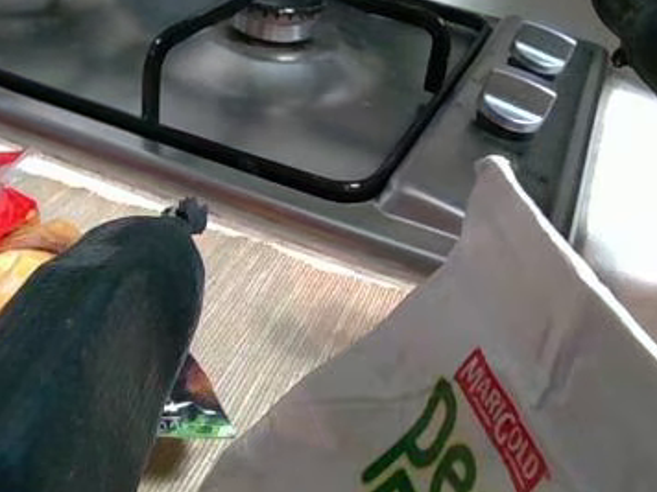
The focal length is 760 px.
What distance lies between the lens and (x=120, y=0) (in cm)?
37.4

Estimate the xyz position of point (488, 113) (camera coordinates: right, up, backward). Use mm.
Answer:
(68, 56, -310)

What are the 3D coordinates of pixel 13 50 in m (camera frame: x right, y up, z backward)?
(-0.135, 0.084, -0.323)

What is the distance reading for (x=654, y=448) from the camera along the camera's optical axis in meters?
0.065

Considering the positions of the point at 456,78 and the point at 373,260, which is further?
the point at 456,78

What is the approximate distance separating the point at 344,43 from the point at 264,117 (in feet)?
0.311

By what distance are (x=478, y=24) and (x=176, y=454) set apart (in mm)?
342

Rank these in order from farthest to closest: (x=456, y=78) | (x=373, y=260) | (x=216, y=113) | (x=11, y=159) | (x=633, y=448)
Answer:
(x=456, y=78) > (x=216, y=113) > (x=373, y=260) > (x=11, y=159) > (x=633, y=448)

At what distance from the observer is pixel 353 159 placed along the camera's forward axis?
290 millimetres

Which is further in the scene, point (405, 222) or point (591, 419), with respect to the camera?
point (405, 222)

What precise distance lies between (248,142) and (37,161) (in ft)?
0.248

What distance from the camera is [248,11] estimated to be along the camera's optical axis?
35.3 cm

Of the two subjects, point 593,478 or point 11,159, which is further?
point 11,159

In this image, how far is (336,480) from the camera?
11.8 cm

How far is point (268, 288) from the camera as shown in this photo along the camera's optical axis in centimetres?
23.1

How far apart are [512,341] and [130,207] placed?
19.3cm

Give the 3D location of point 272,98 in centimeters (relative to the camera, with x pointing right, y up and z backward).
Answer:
(-2.4, 6.3, -31.5)

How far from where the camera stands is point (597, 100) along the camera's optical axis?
0.365m

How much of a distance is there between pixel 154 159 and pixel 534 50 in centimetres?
20.6

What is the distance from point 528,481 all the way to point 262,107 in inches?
9.60

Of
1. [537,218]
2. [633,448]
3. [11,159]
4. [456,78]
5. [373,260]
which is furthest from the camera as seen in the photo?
[456,78]

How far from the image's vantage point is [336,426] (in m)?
0.121

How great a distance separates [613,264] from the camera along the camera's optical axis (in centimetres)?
26.9
